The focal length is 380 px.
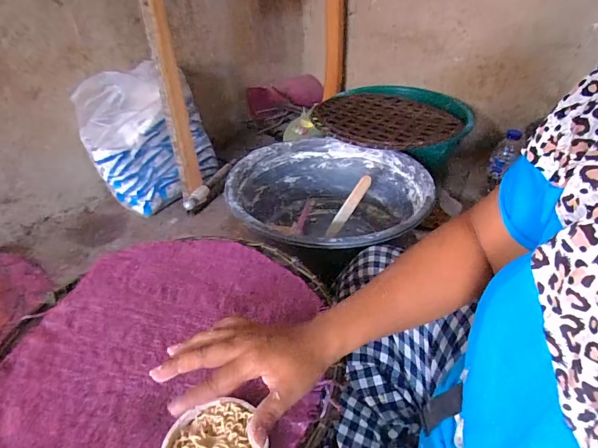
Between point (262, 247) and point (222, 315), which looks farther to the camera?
point (262, 247)

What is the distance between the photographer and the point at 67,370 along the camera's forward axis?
0.393 meters

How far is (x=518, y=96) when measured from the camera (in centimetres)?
105.2

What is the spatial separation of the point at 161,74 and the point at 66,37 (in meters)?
0.219

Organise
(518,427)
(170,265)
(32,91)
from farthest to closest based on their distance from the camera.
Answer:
1. (32,91)
2. (170,265)
3. (518,427)

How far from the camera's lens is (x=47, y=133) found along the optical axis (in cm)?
84.7

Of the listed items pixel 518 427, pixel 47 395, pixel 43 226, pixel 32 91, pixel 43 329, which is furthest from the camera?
pixel 43 226

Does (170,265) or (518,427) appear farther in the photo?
(170,265)

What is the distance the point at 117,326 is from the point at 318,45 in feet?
4.630

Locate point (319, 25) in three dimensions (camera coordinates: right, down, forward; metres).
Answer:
(0.083, -0.777, 1.467)

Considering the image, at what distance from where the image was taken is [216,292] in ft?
1.571

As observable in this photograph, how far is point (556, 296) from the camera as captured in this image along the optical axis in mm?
222

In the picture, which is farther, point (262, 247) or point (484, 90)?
point (484, 90)

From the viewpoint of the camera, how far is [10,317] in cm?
72.0

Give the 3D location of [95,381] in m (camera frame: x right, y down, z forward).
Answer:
(-0.199, 0.155, 0.385)

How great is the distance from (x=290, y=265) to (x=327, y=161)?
491 millimetres

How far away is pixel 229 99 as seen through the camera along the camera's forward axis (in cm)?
117.6

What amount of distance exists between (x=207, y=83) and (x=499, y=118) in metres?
0.873

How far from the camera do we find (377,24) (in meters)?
1.197

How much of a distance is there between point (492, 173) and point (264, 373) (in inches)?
30.68

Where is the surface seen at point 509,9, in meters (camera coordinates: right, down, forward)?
(0.567, -0.576, 0.971)

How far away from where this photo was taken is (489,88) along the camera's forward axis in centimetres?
108.5

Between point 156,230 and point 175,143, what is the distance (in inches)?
8.46
